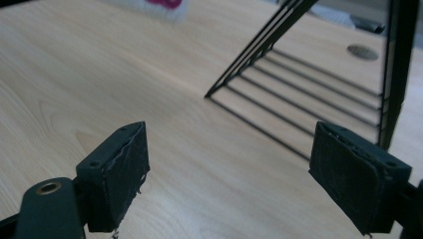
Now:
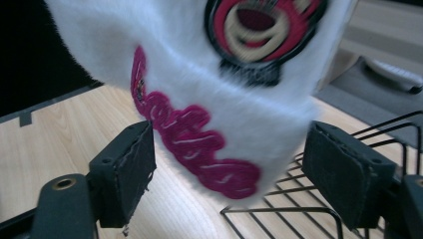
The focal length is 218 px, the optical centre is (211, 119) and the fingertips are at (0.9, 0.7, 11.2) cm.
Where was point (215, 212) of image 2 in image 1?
[199, 98]
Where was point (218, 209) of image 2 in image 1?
[201, 94]
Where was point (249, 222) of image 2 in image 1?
[235, 98]
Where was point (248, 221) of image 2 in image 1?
[234, 97]
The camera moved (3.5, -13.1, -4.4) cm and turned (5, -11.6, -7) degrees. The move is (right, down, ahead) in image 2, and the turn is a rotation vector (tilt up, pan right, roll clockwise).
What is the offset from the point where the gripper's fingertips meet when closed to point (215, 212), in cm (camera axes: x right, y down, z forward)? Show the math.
Same point in image 1: (199, 98)
Lens distortion: small
With the camera's turn undone = (199, 98) rotated by (-5, 11.6, 7) degrees = (245, 118)
Disparity in y = 118 - 212 = -94 px
Pixels from centre = 118 - 119 = -1 px
Depth = (focal length * move down - pixels from centre * move ahead) / disparity = (218 * (-13.1) - (-1) * (-4.4)) / (-94) = (-2855.8 - 4.4) / (-94) = -2860.2 / (-94) = 30.4 cm
Right of the camera ~ 0.7 cm
Down from the camera ~ 13.1 cm
Offset = (right, down, depth) - fingertips = (0.7, 13.1, 30.4) - (0.9, 0.7, 11.2) = (-0.2, 12.4, 19.2) cm
Is that point where the fingertips would close? no
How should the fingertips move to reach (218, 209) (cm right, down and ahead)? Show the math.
Same point in image 1: (201, 94)
Lens distortion: small
With the camera's turn undone = (201, 94) rotated by (-5, 11.6, 7) degrees = (247, 115)
Disparity in y = 115 - 209 = -94 px
Pixels from centre = 115 - 119 = -4 px
Depth = (focal length * move down - pixels from centre * move ahead) / disparity = (218 * (-13.1) - (-4) * (-4.4)) / (-94) = (-2855.8 - 17.6) / (-94) = -2873.4 / (-94) = 30.6 cm
Right of the camera ~ 1.1 cm
Down from the camera ~ 12.8 cm
Offset = (right, down, depth) - fingertips = (1.1, 12.8, 30.6) - (0.9, 0.7, 11.2) = (0.2, 12.1, 19.4) cm
Is that point where the fingertips would close? no
